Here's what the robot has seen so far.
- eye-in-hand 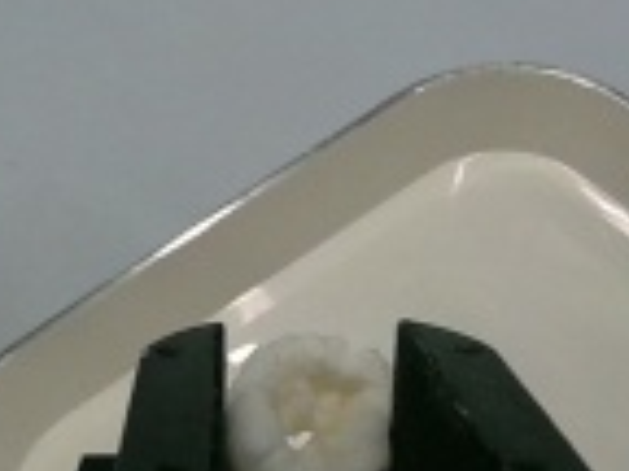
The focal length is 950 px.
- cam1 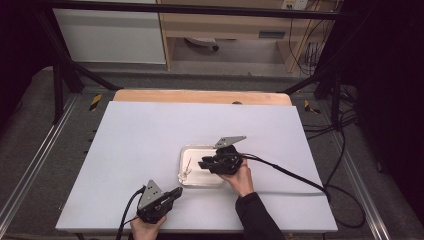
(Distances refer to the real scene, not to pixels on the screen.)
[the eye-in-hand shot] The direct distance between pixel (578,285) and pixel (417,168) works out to 4.3 centimeters.
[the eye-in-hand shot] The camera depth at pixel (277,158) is 22.2 centimeters.
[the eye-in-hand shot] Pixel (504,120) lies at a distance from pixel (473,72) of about 1.2 centimeters.
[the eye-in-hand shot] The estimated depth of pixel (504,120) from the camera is 20.3 centimeters.
